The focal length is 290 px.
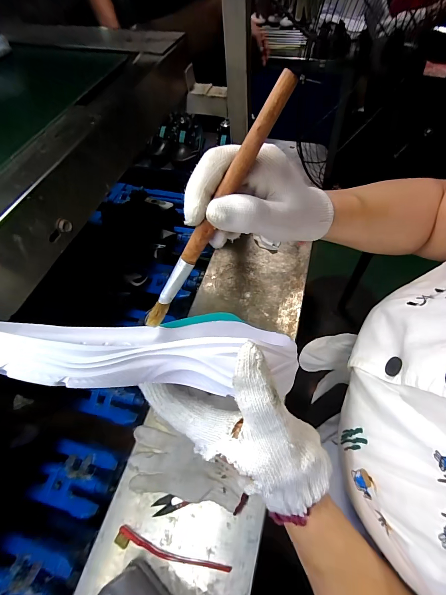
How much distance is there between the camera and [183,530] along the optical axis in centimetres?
45.7

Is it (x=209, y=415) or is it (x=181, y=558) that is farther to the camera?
(x=181, y=558)

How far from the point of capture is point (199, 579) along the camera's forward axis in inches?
16.81

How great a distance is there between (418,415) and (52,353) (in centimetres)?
23.4

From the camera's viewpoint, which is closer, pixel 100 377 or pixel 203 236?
pixel 100 377

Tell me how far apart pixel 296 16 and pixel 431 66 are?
1.62 metres

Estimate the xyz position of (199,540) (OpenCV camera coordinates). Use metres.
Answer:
(-0.030, 0.351, 0.450)

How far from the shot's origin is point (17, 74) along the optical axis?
492mm

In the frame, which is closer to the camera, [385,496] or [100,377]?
[100,377]

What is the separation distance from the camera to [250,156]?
0.16 m

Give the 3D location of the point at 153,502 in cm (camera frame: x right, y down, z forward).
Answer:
(-10.3, 31.2, 47.7)

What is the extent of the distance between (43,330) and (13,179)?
17.8 centimetres

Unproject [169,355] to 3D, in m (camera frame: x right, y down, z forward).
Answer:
(-0.032, 0.035, 0.191)

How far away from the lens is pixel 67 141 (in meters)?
0.33

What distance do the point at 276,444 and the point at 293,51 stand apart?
1.81 m

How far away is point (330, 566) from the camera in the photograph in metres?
0.21

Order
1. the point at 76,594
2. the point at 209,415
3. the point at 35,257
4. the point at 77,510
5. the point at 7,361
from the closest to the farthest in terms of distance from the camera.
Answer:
the point at 7,361, the point at 209,415, the point at 35,257, the point at 76,594, the point at 77,510

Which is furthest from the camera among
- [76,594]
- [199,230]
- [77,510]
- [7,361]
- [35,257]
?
[77,510]

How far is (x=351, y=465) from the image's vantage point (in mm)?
247

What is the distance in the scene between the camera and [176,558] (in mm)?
441

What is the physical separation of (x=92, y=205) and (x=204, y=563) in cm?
51.5

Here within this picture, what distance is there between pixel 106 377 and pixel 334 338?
39.0 centimetres

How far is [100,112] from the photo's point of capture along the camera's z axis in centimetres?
35.0
